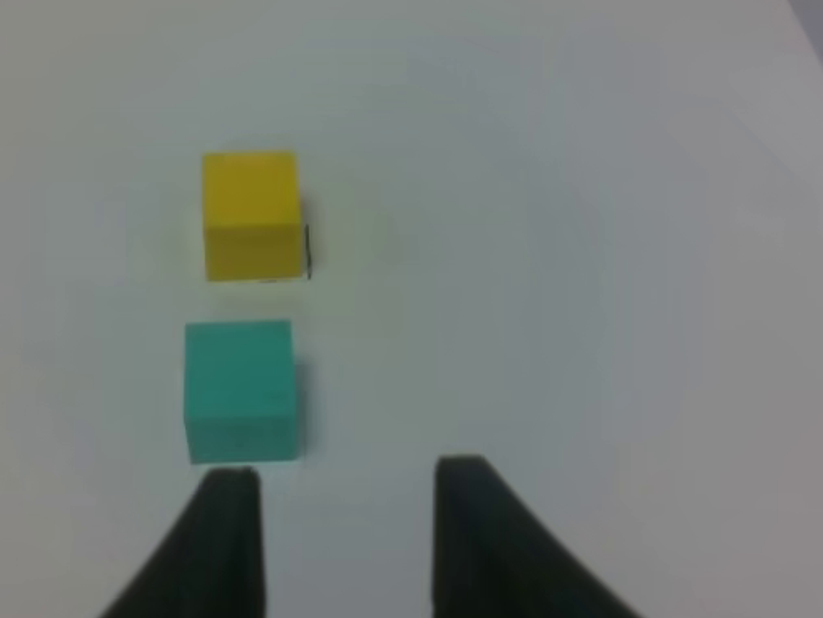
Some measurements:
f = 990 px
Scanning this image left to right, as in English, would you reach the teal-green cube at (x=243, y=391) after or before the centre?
before
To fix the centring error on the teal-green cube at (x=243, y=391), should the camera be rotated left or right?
left
